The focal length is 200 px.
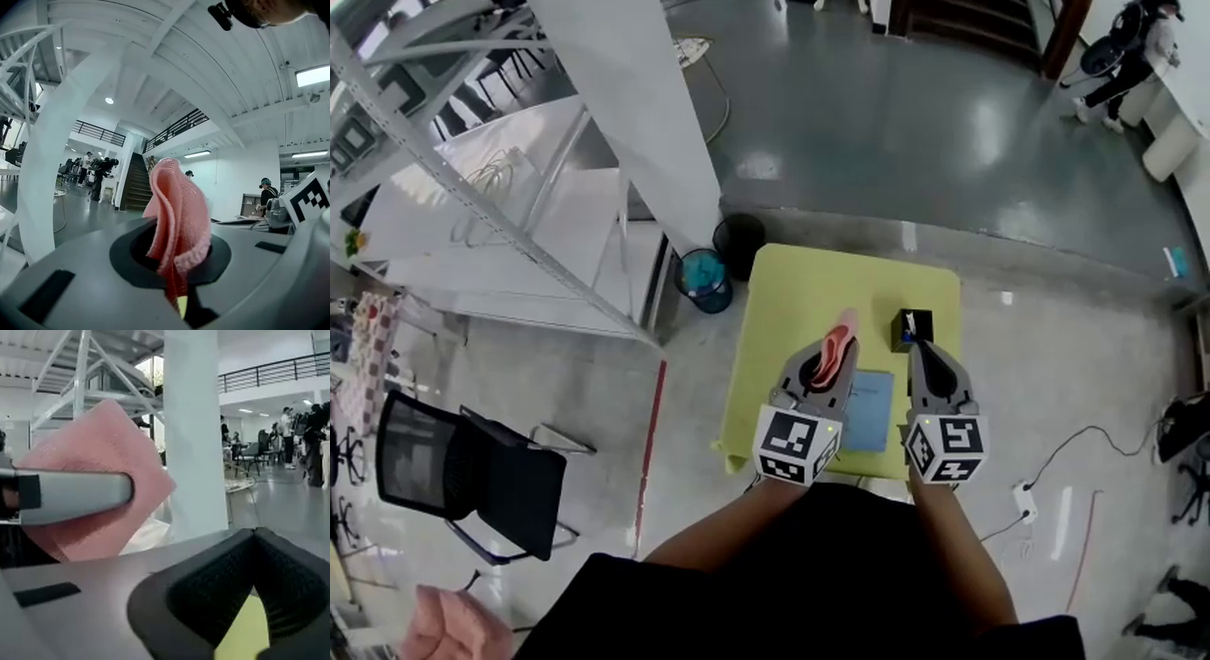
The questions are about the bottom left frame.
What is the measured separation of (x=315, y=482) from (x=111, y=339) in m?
3.179

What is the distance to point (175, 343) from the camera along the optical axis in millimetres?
922

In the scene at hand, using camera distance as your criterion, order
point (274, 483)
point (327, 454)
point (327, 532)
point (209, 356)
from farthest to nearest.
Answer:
point (274, 483) > point (327, 454) > point (327, 532) > point (209, 356)

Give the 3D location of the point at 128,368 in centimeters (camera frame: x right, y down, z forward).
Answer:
(-25.4, -66.9, 101.6)

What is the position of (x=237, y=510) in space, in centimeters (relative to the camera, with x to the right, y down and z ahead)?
(88.1, 22.7, 243.4)

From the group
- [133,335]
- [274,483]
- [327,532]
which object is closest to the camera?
[133,335]

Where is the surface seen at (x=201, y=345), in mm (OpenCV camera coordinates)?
(139, -829, 908)

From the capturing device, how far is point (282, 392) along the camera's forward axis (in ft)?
15.839

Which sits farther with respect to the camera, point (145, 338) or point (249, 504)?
point (249, 504)

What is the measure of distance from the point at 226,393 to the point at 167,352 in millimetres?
6153

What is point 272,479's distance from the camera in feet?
11.606

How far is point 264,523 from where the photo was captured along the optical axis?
1.930m

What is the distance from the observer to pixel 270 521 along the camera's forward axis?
6.357 feet

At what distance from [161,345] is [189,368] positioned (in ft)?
1.573

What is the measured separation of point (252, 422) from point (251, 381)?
1513 millimetres

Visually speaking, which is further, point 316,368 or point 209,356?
point 316,368

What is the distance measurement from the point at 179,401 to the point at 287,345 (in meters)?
6.580

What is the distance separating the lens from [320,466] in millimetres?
2397

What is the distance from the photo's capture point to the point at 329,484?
7.896 ft

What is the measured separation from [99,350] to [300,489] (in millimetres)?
3049

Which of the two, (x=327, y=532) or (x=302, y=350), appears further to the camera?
(x=302, y=350)

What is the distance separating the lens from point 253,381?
5481 millimetres

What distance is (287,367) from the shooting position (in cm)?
453.4
